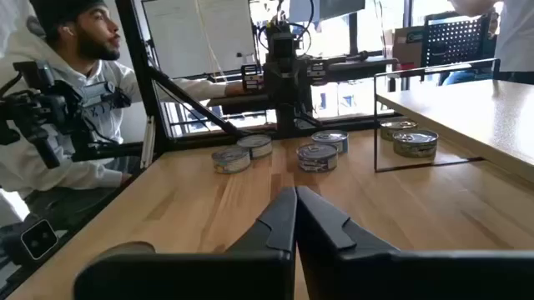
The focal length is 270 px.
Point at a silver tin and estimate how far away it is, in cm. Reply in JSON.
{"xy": [335, 137], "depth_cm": 62.2}
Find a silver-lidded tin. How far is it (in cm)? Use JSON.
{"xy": [414, 142], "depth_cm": 54.6}
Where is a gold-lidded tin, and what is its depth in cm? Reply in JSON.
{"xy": [395, 124], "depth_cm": 65.3}
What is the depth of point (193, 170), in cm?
62.5
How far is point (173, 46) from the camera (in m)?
2.328
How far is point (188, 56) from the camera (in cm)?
233.3
